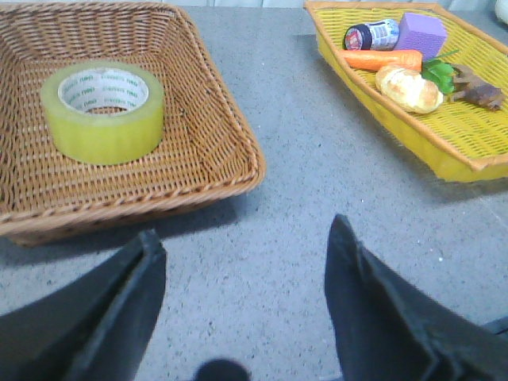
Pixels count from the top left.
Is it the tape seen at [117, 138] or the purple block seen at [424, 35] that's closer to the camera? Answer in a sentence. Of the two, the tape seen at [117, 138] and the purple block seen at [424, 35], the one nearest the camera is the tape.
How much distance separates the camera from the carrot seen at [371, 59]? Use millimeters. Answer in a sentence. The z-distance from the camera to the carrot seen at [371, 59] is 592 millimeters.
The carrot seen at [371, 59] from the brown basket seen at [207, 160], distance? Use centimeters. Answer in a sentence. Measured point to point, the carrot seen at [371, 59] and the brown basket seen at [207, 160] are 33.5 centimeters apart.
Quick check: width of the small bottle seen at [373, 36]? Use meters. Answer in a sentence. The breadth of the small bottle seen at [373, 36] is about 0.041 meters.
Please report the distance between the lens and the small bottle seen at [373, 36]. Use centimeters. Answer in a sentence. The distance from the camera to the small bottle seen at [373, 36] is 61.4 centimeters.
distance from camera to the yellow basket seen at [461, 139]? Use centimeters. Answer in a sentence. The yellow basket seen at [461, 139] lies at roughly 50.9 centimeters from the camera.
